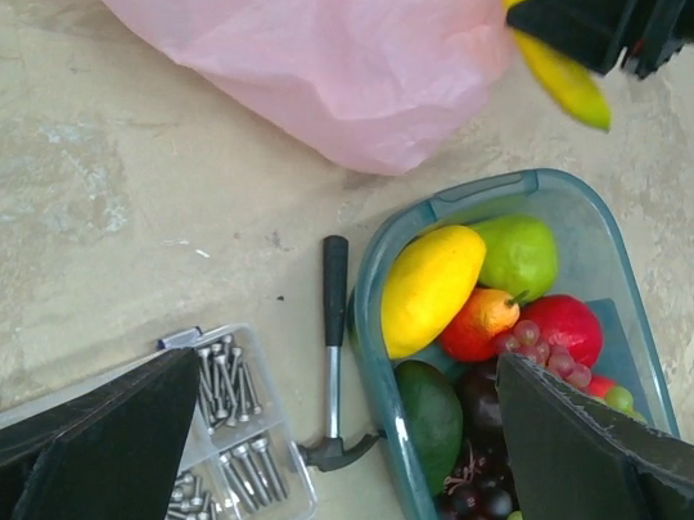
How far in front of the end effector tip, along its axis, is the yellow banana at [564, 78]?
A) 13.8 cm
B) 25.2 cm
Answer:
B) 25.2 cm
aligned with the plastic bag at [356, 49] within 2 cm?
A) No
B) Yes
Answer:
A) No
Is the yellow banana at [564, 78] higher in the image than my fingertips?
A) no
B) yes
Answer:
B) yes
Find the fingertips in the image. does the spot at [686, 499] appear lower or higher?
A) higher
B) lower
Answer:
B) lower
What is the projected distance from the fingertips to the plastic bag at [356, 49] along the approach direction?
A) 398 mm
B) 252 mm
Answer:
B) 252 mm
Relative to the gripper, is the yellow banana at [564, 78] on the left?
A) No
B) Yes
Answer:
A) No
